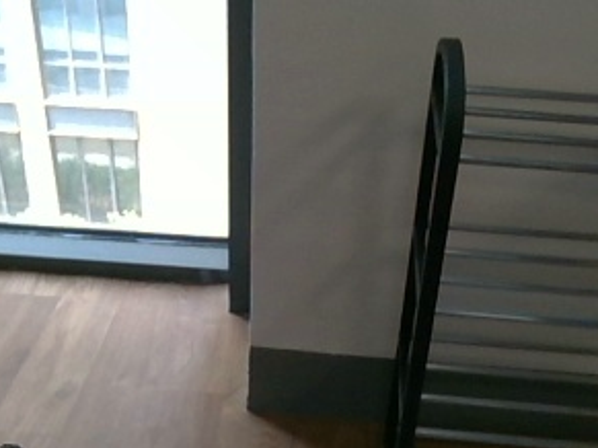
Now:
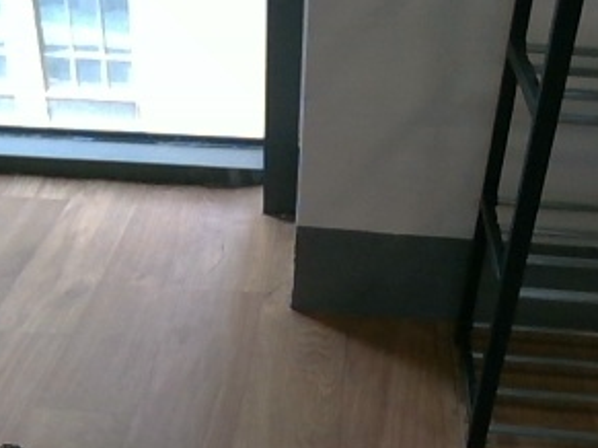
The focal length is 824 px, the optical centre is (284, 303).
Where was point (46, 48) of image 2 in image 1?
[45, 57]
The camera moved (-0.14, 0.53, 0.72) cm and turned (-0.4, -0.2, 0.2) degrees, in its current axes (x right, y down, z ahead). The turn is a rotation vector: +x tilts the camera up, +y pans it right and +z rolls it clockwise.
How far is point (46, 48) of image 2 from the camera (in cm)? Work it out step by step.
Match in image 1: (45, 57)
Lens distortion: small
With the camera's turn undone = (45, 57) rotated by (0.4, 0.2, -0.2) degrees = (47, 52)
Parallax in y = 52 - 48 = 4 px, too small to triangulate
Depth ~ 135.1 cm
